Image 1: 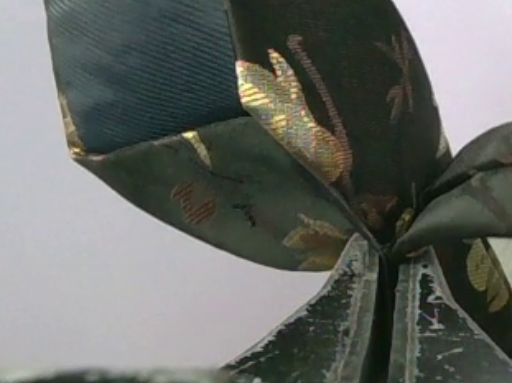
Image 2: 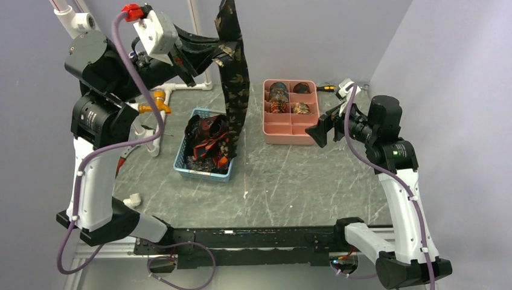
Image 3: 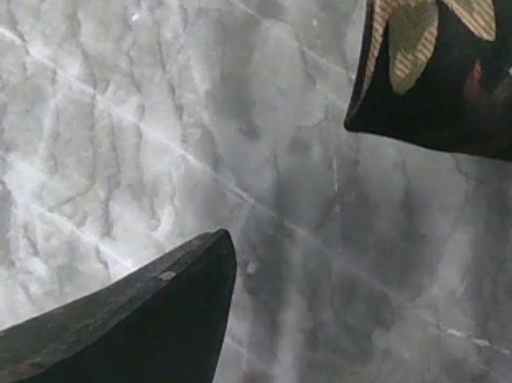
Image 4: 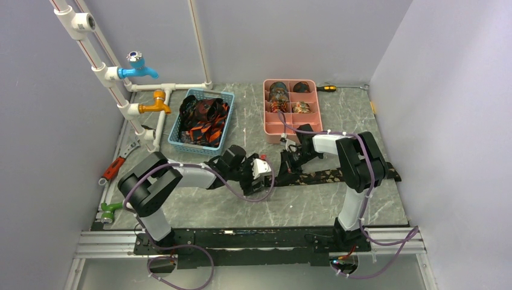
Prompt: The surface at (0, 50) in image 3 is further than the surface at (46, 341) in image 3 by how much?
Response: Around 8.7 centimetres.

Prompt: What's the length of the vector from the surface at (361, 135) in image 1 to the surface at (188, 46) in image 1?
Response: Around 3.3 centimetres.

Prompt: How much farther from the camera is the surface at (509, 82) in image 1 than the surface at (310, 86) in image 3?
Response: 72.3 centimetres.

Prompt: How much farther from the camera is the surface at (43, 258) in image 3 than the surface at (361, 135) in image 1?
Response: 5.3 centimetres.

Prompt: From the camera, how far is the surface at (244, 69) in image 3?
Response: Around 16.6 centimetres.

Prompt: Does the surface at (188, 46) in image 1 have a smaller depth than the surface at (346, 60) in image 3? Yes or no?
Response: Yes.

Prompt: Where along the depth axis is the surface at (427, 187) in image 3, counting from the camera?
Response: Around 15.3 centimetres.

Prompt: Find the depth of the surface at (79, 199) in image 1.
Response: Around 70.0 centimetres.

